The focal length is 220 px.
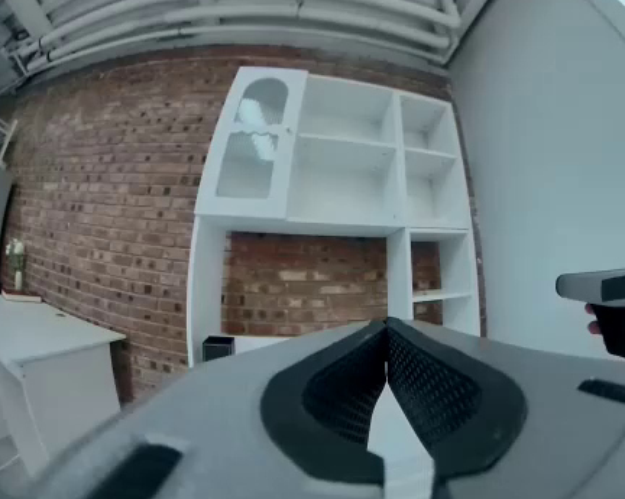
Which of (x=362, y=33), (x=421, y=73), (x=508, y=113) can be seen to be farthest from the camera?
(x=421, y=73)

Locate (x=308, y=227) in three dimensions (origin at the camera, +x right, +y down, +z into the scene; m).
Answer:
(-0.014, -0.076, 0.784)

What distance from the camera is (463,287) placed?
0.725 m

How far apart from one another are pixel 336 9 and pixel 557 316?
1963 millimetres

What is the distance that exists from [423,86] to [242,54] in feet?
4.086

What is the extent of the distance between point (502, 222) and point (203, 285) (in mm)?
1335

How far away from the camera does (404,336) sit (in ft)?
0.296

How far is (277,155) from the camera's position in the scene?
70.2 centimetres

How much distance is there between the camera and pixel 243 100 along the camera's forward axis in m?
0.734

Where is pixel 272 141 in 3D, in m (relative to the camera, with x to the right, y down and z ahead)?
(-0.152, -0.365, 0.713)

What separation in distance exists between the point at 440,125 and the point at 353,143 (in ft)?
1.684

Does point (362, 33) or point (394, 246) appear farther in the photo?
point (362, 33)

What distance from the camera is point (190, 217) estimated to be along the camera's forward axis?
101.3cm

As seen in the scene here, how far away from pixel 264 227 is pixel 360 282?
0.476 meters

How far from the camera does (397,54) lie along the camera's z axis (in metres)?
1.038

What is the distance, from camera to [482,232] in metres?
0.970

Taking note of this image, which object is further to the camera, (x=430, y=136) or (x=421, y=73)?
(x=421, y=73)

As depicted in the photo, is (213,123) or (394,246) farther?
(213,123)

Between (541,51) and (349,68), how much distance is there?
3.682 ft

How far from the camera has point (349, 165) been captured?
0.910 m

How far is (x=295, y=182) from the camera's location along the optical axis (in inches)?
34.18

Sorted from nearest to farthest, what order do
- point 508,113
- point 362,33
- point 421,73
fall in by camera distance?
1. point 508,113
2. point 362,33
3. point 421,73

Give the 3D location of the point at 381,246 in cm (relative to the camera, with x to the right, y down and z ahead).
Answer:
(31.6, -0.8, 98.7)
